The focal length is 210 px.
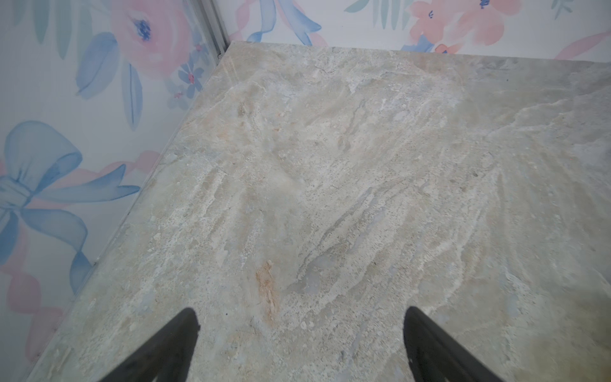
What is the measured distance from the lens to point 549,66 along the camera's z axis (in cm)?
31.4

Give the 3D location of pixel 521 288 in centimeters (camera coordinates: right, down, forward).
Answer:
(20.2, 8.0, 19.6)

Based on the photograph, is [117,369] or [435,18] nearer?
[117,369]

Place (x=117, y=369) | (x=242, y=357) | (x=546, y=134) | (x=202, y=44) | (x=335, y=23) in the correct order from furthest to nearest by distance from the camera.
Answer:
1. (x=202, y=44)
2. (x=335, y=23)
3. (x=546, y=134)
4. (x=242, y=357)
5. (x=117, y=369)

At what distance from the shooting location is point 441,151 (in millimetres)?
266

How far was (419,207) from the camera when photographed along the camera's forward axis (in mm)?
238

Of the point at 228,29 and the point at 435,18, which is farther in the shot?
the point at 228,29

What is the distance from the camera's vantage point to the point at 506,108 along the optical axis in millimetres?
287

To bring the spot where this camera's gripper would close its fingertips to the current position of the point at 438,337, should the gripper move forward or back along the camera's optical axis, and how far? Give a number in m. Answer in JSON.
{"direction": "back", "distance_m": 0.021}

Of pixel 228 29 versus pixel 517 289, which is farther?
pixel 228 29

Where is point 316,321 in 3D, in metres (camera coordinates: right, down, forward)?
(0.014, 0.110, 0.199)

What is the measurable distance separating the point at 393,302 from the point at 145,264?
0.865 ft

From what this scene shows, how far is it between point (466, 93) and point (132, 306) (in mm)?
483

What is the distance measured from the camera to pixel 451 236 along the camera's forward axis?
0.726ft

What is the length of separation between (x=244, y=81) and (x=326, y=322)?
354 mm

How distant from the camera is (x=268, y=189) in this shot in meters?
0.266

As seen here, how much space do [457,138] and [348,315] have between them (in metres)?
0.243

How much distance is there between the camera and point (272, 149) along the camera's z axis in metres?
0.293

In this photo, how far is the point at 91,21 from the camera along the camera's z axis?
247mm

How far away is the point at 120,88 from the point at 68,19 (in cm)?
7.3

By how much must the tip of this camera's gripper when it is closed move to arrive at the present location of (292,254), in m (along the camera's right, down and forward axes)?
(-0.009, 0.009, 0.134)

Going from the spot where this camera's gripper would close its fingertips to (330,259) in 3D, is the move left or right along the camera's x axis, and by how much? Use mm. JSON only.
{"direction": "right", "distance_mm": 31}

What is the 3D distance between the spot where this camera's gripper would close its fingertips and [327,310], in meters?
0.123

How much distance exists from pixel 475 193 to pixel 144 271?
0.375 metres

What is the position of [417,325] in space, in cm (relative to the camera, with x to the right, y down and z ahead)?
(4.5, 4.8, 8.4)

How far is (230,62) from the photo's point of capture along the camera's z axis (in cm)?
38.8

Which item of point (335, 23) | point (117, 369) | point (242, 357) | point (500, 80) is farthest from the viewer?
point (335, 23)
